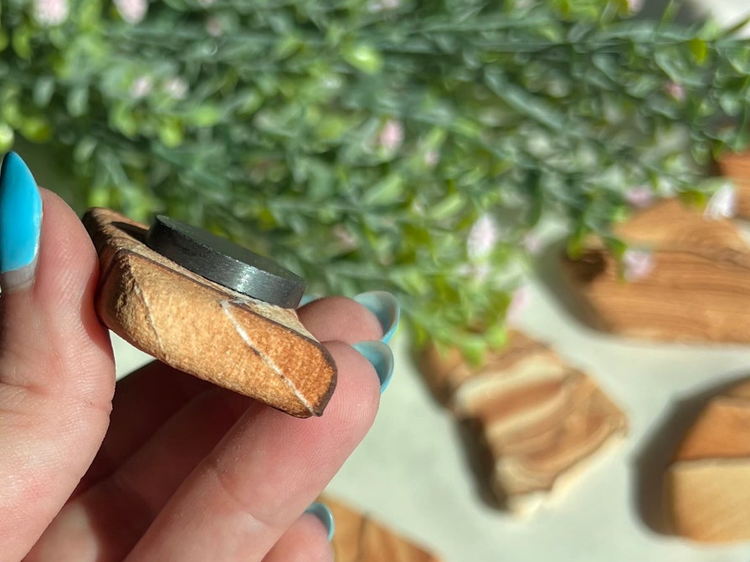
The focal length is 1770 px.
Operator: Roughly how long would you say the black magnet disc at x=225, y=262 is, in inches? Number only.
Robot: 0.8
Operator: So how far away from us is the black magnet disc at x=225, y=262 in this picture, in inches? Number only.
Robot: 8.7
